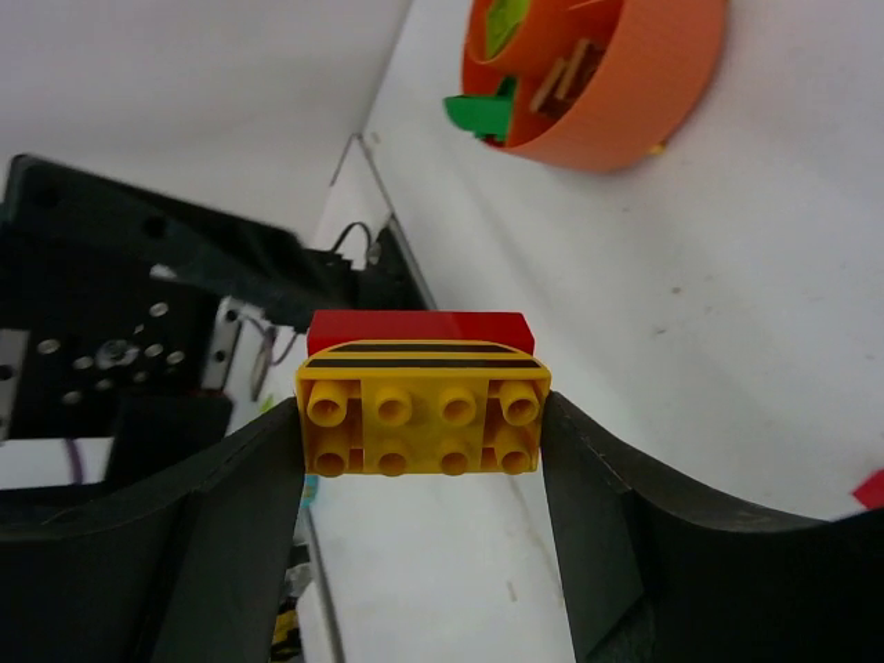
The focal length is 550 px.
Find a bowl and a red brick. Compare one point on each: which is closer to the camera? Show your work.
Bowl: at (649, 83), depth ≈ 27.4 cm
Red brick: at (417, 333), depth ≈ 15.2 cm
Depths: 15.2 < 27.4
Closer to the camera: red brick
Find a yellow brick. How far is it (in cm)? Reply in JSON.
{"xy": [421, 404], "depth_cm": 13.0}
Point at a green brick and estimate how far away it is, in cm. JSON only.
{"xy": [477, 113], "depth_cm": 33.0}
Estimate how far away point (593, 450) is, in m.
0.10
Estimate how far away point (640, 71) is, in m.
0.27
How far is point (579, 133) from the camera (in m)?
0.29
